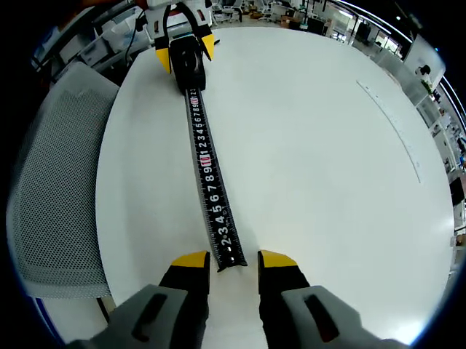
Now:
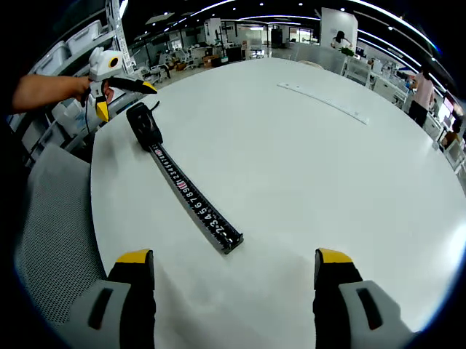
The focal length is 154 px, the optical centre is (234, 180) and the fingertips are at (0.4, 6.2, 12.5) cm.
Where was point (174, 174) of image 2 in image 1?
[201, 141]
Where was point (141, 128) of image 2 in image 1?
[182, 66]
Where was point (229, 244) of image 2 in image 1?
[228, 263]
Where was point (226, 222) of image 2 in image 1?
[236, 237]
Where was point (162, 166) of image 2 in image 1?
[190, 122]
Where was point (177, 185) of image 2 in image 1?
[199, 158]
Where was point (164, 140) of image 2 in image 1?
[206, 88]
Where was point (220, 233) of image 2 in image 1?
[225, 247]
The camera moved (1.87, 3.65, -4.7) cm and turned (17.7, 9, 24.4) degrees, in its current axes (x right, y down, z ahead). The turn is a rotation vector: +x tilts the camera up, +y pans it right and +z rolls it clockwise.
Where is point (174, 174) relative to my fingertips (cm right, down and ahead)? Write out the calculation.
Match in image 1: (201, 141)
Lens distortion: small
Without the rotation = (201, 141) rotated by (-17.7, -9, -24.4) degrees = (172, 210)
Disparity in y = 210 - 174 = 36 px
Pixels from centre = 210 - 180 = 30 px
Depth = (focal length * move down - pixels from centre * move ahead) / disparity = (154 * 3.65 - 30 * (-4.7)) / 36 = (562.1 - (-141)) / 36 = 703.1 / 36 = 19.5 cm
Right of the camera ≈ -8.1 cm
Down from the camera ≈ -0.7 cm
Offset = (right, down, depth) - fingertips = (-8.1, -0.7, 19.5) - (0.4, 6.2, 12.5) = (-8.5, -6.9, 7.0) cm
Is that point where the fingertips would close? no
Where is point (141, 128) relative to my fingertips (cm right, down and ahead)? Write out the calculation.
Match in image 1: (182, 66)
Lens distortion: too large to triangulate
Depth ≈ 22.8 cm
Right of the camera ≈ -16.7 cm
Down from the camera ≈ -9.3 cm
Offset = (right, down, depth) - fingertips = (-16.7, -9.3, 22.8) - (0.4, 6.2, 12.5) = (-17.1, -15.5, 10.3) cm
Is that point where the fingertips would close? no
